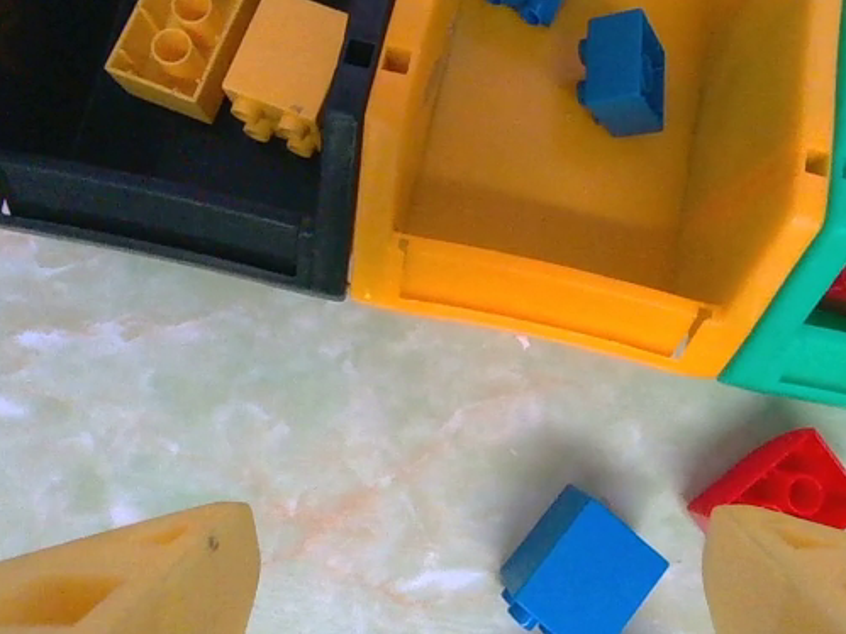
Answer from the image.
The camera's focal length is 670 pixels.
1. Going 46 mm along the direction the fingers point: short of the black bin near (151, 204) still? Format: JSON
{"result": true}
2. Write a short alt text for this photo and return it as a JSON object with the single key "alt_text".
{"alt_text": "Toy bricks in and beside a row of coloured plastic bins on a marbled surface, seen from above a gripper."}
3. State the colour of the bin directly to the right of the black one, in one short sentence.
The bin is orange.
4. How much further along its pointing direction must the tool tip go to reach the level of the loose blue brick near (584, 573) (mm)? Format: JSON
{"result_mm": 64}
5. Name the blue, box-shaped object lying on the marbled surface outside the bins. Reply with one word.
Brick
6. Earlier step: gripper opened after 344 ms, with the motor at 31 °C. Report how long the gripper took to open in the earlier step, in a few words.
It took 344 ms.
